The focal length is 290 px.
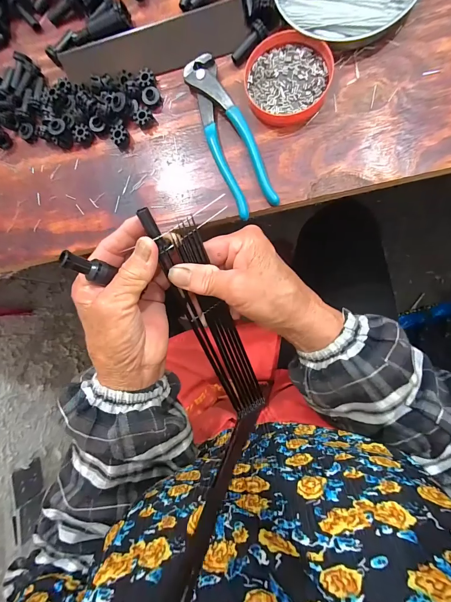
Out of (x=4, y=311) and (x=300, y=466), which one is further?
(x=4, y=311)

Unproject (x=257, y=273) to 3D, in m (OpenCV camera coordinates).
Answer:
(0.024, -0.021, 0.221)

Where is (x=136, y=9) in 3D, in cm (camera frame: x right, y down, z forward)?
(-9.7, -31.8, 32.1)

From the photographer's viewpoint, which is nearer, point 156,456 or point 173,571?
point 173,571

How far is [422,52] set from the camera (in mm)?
269

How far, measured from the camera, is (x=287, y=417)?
0.33 meters

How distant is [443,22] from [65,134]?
37.9 centimetres

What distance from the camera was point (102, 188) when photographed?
318 mm

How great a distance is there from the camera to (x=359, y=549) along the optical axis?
0.15m

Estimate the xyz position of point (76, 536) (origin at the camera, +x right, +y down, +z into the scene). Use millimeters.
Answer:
(-115, 182, 227)

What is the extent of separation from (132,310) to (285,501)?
16.7 cm

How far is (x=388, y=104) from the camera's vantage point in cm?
27.3

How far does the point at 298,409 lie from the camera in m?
0.34

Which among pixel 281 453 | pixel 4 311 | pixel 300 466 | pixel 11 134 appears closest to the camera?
pixel 300 466

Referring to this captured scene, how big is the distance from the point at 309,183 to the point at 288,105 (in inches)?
3.12

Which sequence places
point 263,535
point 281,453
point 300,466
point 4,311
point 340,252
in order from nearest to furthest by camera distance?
1. point 263,535
2. point 300,466
3. point 281,453
4. point 340,252
5. point 4,311

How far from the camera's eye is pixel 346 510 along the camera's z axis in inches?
6.97

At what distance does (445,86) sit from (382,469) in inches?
12.88

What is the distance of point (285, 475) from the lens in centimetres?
21.4

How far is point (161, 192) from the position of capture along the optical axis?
308 mm

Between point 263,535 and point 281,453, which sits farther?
point 281,453

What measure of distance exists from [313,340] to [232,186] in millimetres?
163

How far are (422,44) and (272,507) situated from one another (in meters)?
0.41
